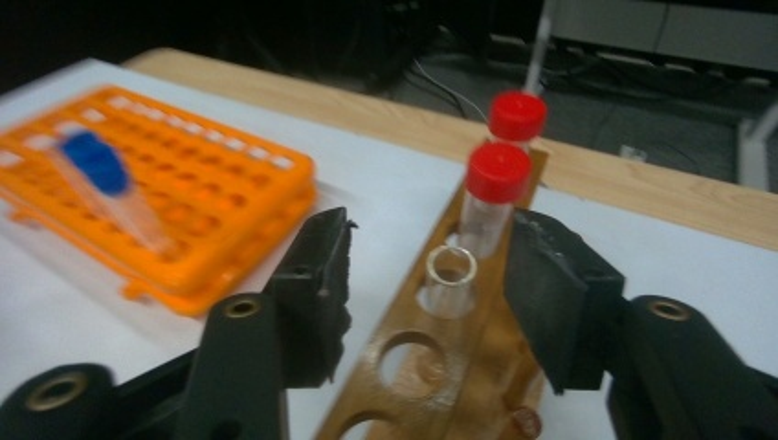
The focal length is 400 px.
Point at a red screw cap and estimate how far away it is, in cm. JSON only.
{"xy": [516, 118], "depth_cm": 14.9}
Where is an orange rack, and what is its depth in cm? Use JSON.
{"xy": [224, 184], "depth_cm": 25.6}
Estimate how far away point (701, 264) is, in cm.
25.9
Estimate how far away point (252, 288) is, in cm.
25.5
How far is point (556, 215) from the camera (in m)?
0.29
